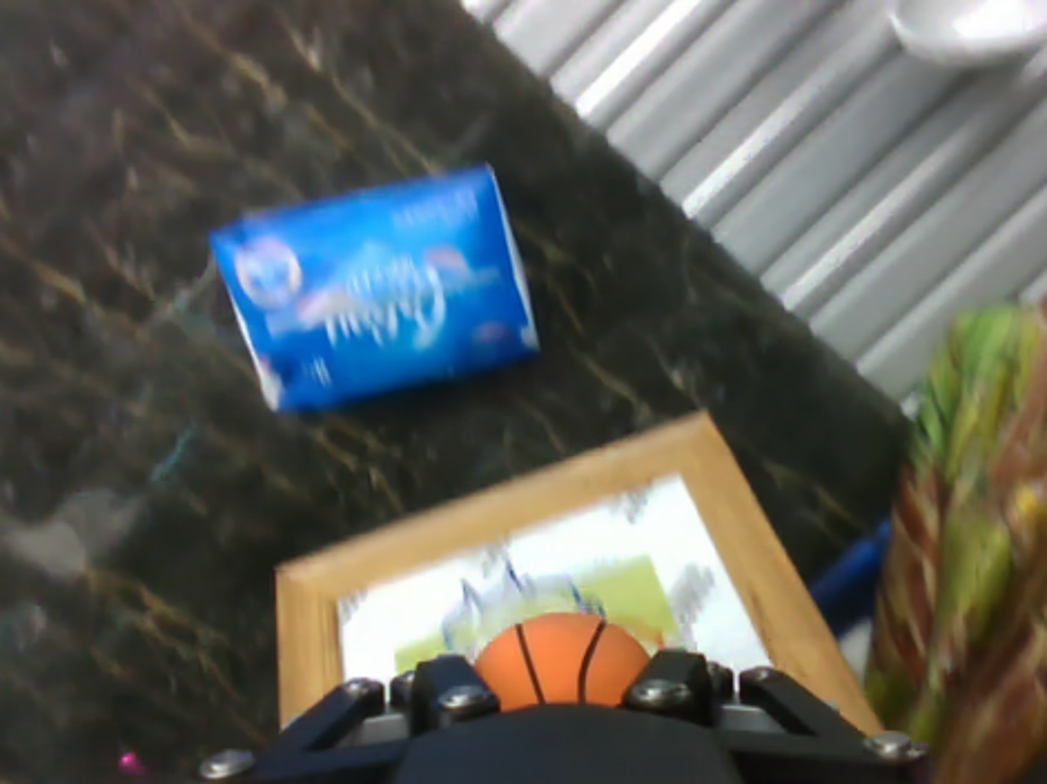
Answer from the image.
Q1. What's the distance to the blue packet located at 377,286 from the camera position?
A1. about 48.4 cm

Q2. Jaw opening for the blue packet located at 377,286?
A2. about 9.7 cm

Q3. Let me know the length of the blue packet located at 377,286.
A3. about 13.6 cm

